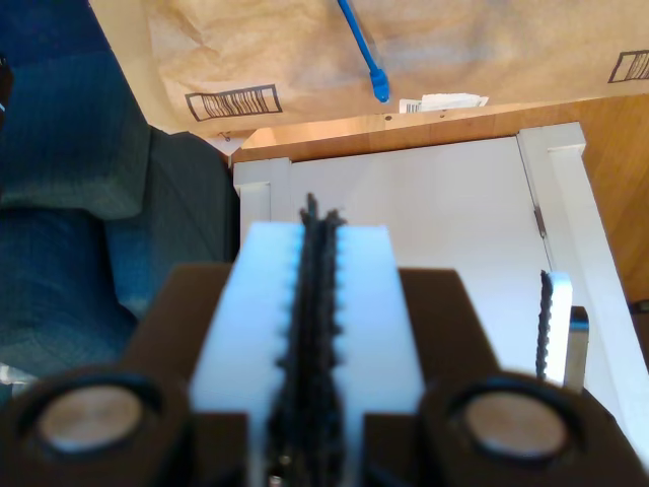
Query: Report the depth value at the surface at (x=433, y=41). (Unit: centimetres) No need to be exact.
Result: 49
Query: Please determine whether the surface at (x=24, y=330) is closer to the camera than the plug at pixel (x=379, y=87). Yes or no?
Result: no
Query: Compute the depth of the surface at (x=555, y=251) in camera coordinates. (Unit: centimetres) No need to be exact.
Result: 192
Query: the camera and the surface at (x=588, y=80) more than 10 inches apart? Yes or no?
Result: yes
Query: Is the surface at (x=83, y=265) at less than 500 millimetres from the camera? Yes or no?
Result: no
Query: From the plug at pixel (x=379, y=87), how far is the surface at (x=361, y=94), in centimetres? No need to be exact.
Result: 4
